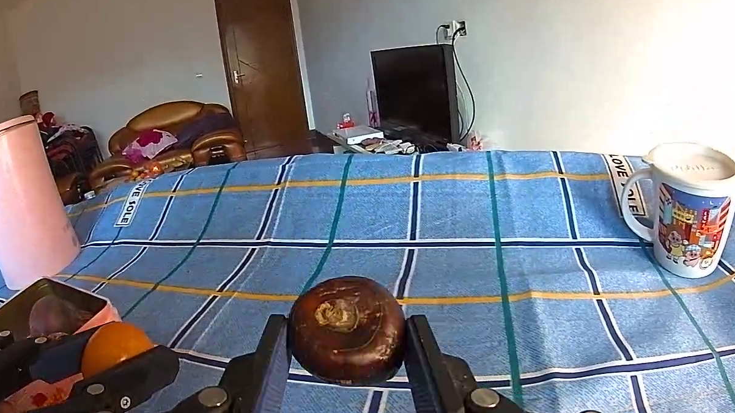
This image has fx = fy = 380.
Shifting my gaze from the dark brown round fruit @ x=348, y=338 to the orange @ x=115, y=346 in this shot, do my eyes move right or left? -> left
Camera's view: is rightward or leftward the way to push the dark brown round fruit @ x=348, y=338 so it ends up touching the orange @ x=115, y=346? -> leftward
